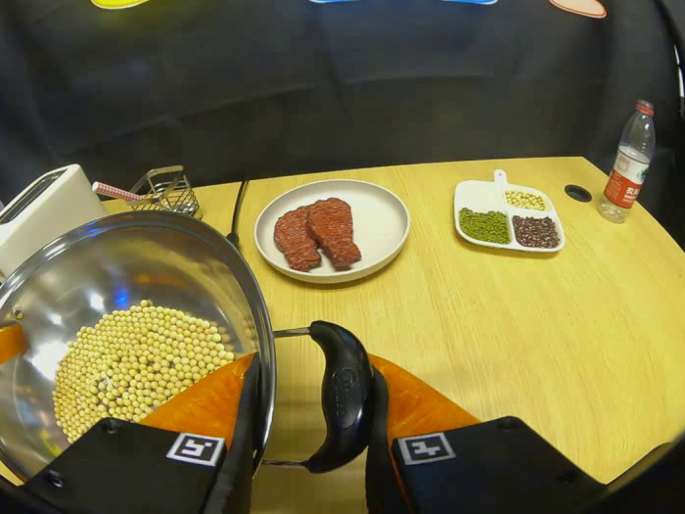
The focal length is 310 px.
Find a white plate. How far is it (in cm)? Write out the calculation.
Location: (382, 217)
Endpoints: (254, 231), (408, 231)
Size in the image = 408 − 254 = 154 px
Actual size ≈ 20.7 cm
Distance = focal length × actual size / size in the image = 310 × 20.7 / 154 = 41.7 cm
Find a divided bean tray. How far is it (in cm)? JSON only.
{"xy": [478, 195], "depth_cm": 44.0}
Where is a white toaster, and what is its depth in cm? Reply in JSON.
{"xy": [56, 205], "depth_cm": 33.8}
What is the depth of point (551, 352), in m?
0.224
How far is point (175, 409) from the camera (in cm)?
8.1
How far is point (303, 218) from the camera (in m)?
0.440
